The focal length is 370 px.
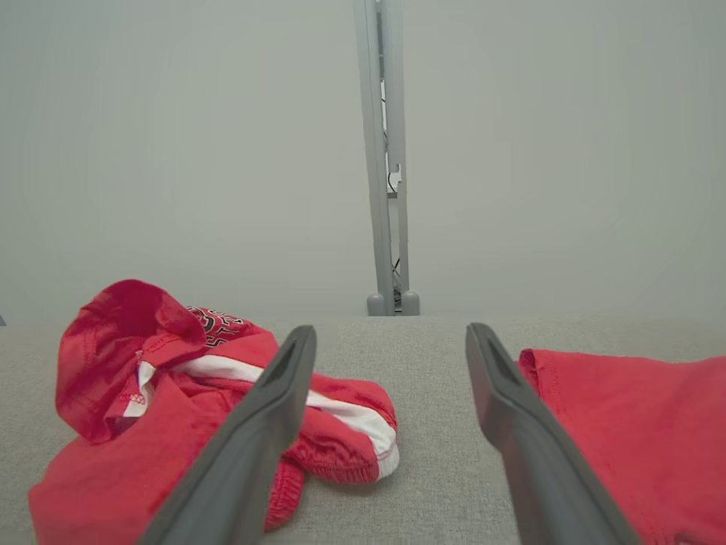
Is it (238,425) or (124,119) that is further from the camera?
(124,119)

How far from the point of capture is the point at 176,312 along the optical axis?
25.8cm

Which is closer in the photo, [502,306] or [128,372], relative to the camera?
[128,372]

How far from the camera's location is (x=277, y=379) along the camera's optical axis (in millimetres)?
90

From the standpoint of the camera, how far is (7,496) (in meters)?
0.252

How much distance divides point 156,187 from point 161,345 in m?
0.637

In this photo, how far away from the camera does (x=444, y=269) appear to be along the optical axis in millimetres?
789

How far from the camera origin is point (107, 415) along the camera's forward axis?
22.9cm

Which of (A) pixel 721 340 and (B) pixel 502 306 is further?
(B) pixel 502 306

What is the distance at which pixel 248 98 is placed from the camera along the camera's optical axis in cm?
68.7

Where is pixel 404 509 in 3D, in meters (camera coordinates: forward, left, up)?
(0.220, -0.024, -0.141)

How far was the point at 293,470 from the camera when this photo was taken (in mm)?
232

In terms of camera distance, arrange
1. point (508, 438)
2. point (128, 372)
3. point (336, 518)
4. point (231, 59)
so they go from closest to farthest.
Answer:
point (508, 438) < point (336, 518) < point (128, 372) < point (231, 59)

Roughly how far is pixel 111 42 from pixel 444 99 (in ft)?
1.973

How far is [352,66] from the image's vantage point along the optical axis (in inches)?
25.48

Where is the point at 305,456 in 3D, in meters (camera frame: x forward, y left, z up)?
(0.224, 0.034, -0.109)

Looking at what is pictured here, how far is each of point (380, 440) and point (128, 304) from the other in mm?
186

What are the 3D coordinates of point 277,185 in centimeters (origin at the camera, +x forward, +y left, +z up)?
(74.7, 16.7, 17.0)

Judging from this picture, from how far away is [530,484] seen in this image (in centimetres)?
6.3

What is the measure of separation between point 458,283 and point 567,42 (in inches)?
18.76

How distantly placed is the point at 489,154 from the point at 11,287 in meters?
1.123

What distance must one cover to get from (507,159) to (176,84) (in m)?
0.621

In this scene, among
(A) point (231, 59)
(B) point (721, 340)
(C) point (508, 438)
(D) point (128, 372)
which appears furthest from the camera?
(A) point (231, 59)
